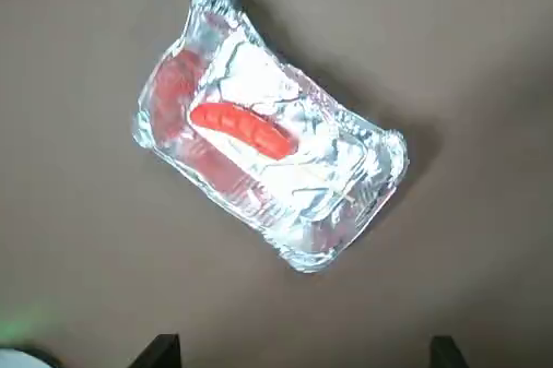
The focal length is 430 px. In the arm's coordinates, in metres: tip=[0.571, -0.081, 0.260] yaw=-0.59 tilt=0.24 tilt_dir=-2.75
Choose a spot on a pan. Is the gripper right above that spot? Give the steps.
Pan: at (340, 170)
Going straight down, the gripper lands at: (362, 175)
Gap right in the picture ~ -0.021 m
Gap up in the picture ~ 0.002 m
Picture right, in the arm's axes = (cos(yaw), sin(yaw)) = (cos(-0.59), sin(-0.59)) = (0.831, -0.556)
Picture up, in the arm's axes = (-sin(yaw), cos(yaw)) = (0.556, 0.831)
Move = gap right * picture right + gap up * picture up = -0.021 * (0.831, -0.556) + 0.002 * (0.556, 0.831) = (-0.016, 0.013) m
New position = tip + move = (0.571, -0.081) + (-0.016, 0.013) = (0.555, -0.068) m
Length of the move = sqrt((-0.016)**2 + 0.013**2) = 0.021 m
Lined up (within 0.02 m)? 0.021 >= 0.02, so no
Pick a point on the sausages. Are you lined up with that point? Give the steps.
Sausages: at (239, 130)
Going straight down, the gripper lands at: (362, 175)
Gap right in the picture ~ -0.117 m
Gap up in the picture ~ 0.037 m
Picture right, in the arm's axes = (cos(yaw), sin(yaw)) = (cos(-0.59), sin(-0.59)) = (0.831, -0.556)
Picture up, in the arm's axes = (-sin(yaw), cos(yaw)) = (0.556, 0.831)
Move = gap right * picture right + gap up * picture up = -0.117 * (0.831, -0.556) + 0.037 * (0.556, 0.831) = (-0.077, 0.096) m
New position = tip + move = (0.571, -0.081) + (-0.077, 0.096) = (0.494, 0.015) m
Length of the move = sqrt((-0.077)**2 + 0.096**2) = 0.123 m
Lined up (within 0.02 m)? 0.123 >= 0.02, so no
